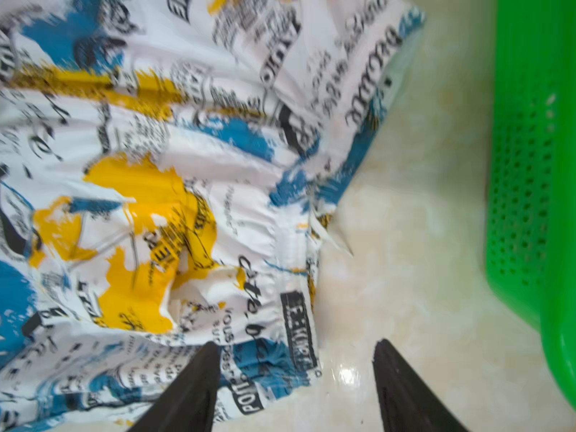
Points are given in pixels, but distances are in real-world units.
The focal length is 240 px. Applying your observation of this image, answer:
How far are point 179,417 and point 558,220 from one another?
165mm

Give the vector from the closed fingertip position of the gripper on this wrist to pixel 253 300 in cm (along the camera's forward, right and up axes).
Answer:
(9.6, -2.9, -1.2)

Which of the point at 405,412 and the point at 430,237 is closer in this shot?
the point at 405,412

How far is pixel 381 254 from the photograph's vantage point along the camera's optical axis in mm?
204

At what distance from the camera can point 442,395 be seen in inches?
8.16

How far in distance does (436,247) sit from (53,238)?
317 millimetres

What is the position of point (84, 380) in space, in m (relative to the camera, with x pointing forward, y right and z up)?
(0.197, -0.161, -0.122)

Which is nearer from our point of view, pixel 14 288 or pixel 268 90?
pixel 268 90

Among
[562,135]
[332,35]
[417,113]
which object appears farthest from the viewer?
[417,113]

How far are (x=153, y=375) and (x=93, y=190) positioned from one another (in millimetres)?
146

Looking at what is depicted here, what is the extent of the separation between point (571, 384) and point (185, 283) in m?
0.235

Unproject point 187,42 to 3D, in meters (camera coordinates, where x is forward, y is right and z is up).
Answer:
(0.189, -0.078, 0.126)

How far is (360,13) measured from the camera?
0.158m

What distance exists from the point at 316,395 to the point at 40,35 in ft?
1.172

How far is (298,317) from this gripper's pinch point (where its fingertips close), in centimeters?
9.3

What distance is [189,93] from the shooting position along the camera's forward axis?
0.192 m

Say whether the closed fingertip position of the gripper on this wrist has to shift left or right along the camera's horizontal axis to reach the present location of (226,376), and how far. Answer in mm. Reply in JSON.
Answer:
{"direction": "left", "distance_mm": 47}

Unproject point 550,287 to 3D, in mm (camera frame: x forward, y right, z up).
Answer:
(109, 123, -31)

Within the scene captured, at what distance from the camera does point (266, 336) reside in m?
0.185

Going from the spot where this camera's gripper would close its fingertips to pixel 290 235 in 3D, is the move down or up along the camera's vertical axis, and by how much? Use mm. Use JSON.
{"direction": "up", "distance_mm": 36}

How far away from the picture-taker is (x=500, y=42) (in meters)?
0.179

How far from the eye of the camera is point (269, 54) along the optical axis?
0.178 metres

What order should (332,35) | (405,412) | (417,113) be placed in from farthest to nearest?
(417,113) > (332,35) > (405,412)

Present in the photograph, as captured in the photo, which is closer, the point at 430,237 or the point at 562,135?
the point at 562,135

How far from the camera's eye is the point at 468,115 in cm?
19.5

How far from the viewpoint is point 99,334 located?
219 millimetres

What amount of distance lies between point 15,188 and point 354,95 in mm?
281
